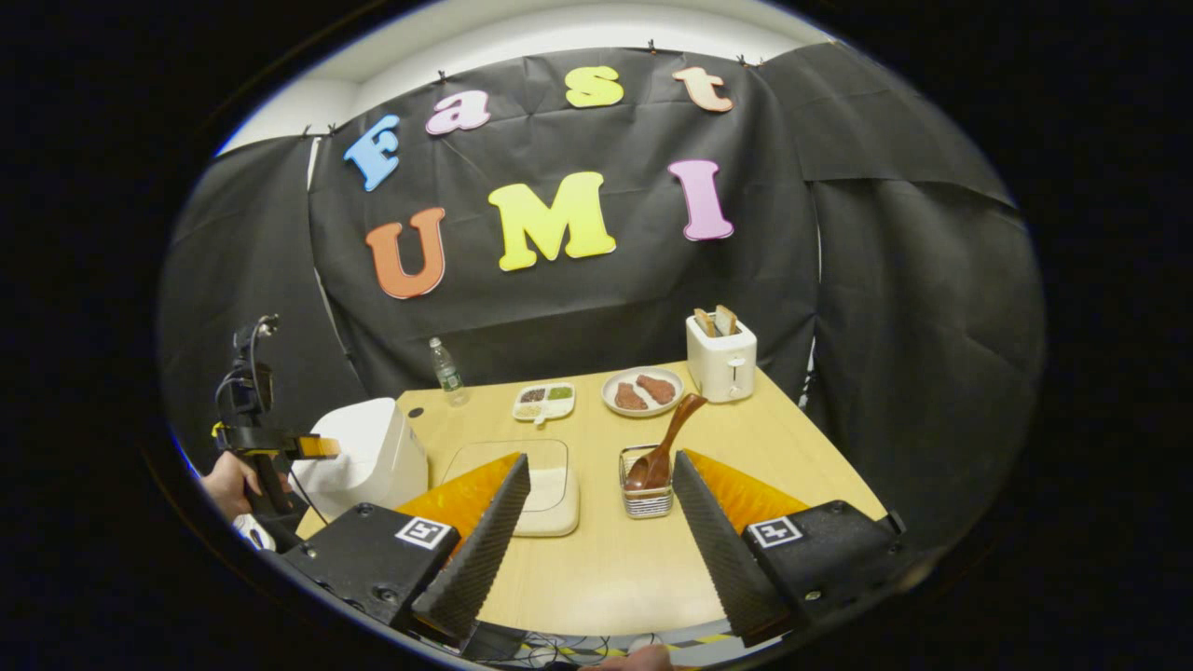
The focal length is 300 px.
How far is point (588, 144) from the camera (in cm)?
75.8
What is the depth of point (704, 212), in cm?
82.2
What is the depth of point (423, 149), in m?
0.672
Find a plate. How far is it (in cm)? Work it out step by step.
Pixel: (660, 374)
Opposite edges: (602, 392), (683, 392)
Size in pixels = 683 - 602 = 81 px
Physical size: about 20.4 cm
Distance from the camera = focal length * physical size / size in pixels = 300 * 20.4 / 81 = 75.6 cm
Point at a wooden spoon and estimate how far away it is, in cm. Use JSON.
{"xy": [648, 473], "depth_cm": 38.4}
